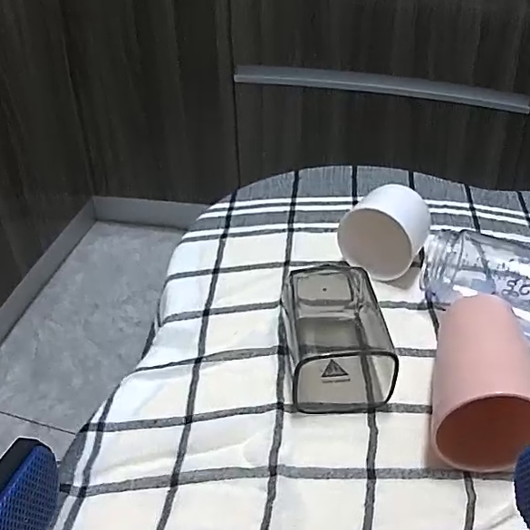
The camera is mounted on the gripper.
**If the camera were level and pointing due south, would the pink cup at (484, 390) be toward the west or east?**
west

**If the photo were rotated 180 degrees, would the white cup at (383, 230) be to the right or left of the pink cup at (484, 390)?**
right

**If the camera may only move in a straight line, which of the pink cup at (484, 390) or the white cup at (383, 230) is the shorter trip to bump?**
the pink cup

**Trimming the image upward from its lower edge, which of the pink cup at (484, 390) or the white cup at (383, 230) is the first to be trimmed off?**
the pink cup

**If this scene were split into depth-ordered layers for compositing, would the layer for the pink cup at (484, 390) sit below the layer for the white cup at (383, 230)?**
no

